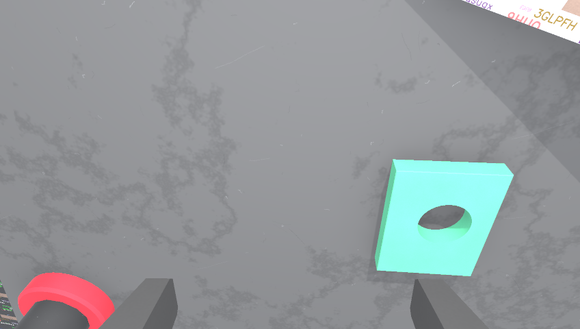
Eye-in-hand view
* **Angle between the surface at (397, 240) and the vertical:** 90°
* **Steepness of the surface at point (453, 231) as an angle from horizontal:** 90°
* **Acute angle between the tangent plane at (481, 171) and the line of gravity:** 2°
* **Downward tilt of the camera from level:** 57°
